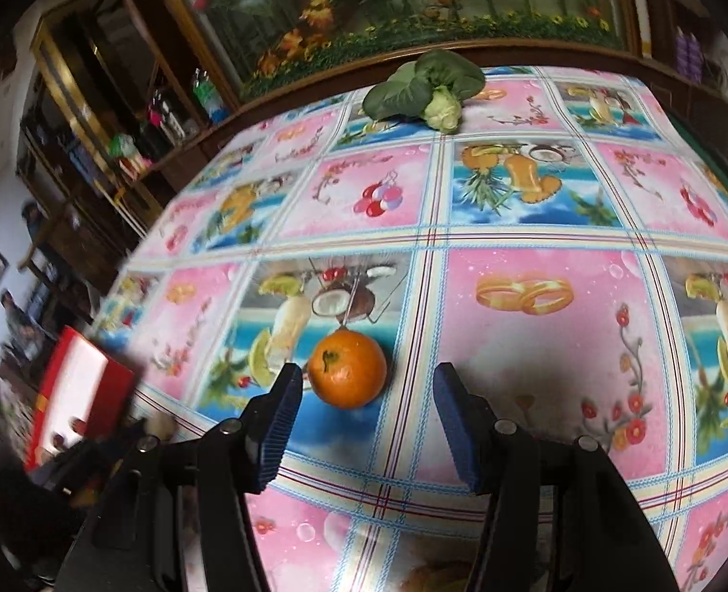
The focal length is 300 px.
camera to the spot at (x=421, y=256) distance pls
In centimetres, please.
17.6
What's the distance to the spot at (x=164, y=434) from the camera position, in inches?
6.0
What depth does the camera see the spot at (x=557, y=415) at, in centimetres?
9.9
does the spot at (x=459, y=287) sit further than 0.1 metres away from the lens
Yes
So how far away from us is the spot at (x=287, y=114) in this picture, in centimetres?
45.7
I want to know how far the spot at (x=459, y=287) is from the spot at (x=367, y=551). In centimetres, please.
13.9
